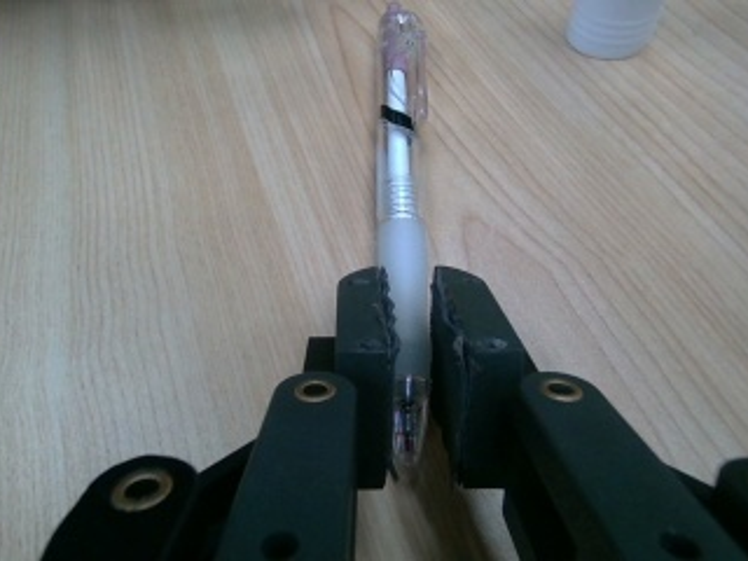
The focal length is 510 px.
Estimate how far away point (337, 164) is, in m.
0.144
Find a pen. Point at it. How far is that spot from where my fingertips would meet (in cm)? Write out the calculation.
Where the fingertips would meet: at (405, 309), depth ≈ 11.2 cm
Pen: at (403, 260), depth ≈ 10.0 cm
Forward = object depth - fingertip depth = 10.0 - 11.2 = -1.2 cm
Right of the fingertips ≈ -0.2 cm
Down from the fingertips ≈ -1.0 cm
Straight-line distance = √(forward² + right² + down²) = √((-1.2)² + (-0.2)² + (-1.0)²) = 1.6 cm
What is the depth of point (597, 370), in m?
0.107
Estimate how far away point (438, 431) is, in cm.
8.7
